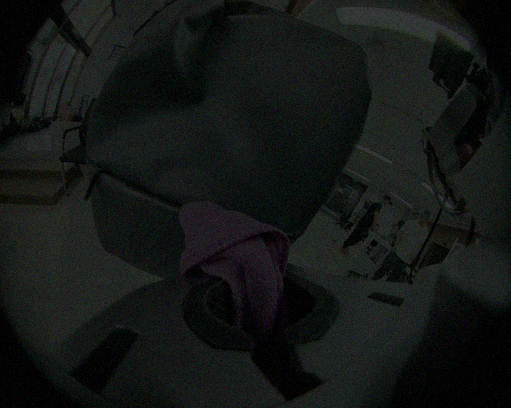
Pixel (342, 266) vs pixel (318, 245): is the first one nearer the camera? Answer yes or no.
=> Yes.
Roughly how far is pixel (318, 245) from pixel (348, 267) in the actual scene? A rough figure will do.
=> 0.7 meters.
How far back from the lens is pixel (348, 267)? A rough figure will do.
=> 1.8 meters.
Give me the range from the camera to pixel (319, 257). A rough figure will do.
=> 1.8 meters.
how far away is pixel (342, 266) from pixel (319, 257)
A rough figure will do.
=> 0.5 meters.
